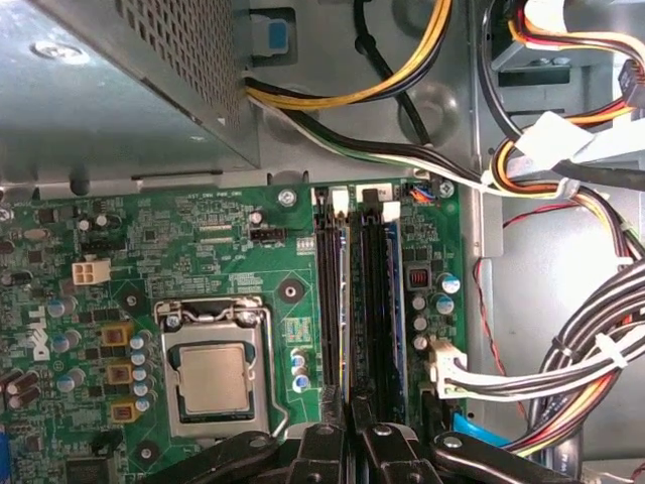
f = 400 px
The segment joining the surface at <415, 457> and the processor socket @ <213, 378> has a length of 4.7 inches.
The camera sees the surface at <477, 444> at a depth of 3.8 inches.
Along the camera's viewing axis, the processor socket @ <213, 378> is 7.2 inches out.
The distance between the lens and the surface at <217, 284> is 7.4 inches.
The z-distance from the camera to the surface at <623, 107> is 4.6 inches.
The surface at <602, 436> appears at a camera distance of 8.3 inches.
